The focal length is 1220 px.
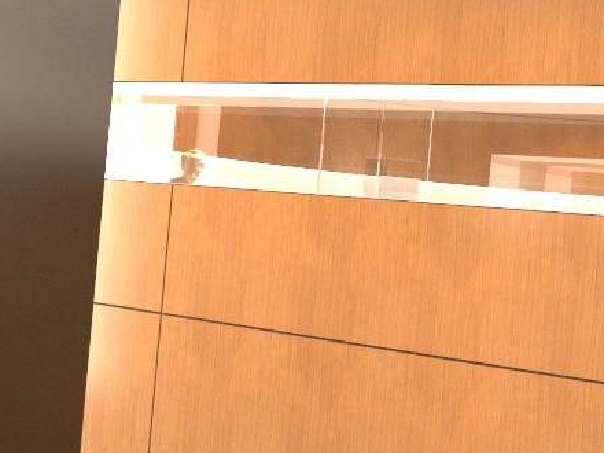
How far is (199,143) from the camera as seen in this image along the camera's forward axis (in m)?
4.78

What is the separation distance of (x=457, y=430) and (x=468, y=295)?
447 millimetres

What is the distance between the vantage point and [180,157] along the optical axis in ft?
15.9

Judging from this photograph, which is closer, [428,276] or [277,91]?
[428,276]

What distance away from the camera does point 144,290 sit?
4.92 meters

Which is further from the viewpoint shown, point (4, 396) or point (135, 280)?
point (135, 280)

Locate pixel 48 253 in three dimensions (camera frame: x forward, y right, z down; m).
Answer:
(0.78, -0.16, 0.02)

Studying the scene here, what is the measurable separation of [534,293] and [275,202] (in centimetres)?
112

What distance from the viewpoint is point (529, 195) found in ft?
12.8

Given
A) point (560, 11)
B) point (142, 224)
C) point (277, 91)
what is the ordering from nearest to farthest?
point (560, 11), point (277, 91), point (142, 224)

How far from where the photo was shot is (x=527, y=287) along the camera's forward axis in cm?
388

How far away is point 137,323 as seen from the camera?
16.2 ft

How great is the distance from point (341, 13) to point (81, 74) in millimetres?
3672

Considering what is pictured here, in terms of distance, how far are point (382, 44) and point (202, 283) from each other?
3.88ft

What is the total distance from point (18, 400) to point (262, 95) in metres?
3.88

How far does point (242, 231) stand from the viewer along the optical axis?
4.62 meters

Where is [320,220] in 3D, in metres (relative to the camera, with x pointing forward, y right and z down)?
(4.40, 0.07, -0.02)

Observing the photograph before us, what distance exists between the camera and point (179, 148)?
15.9 feet

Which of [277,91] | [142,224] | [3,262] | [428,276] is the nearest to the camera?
[3,262]

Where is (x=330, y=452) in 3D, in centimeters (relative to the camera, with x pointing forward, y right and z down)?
(432, 10, 80)

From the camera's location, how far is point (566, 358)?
3784 mm

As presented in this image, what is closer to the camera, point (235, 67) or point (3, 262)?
point (3, 262)

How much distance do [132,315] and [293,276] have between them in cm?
83
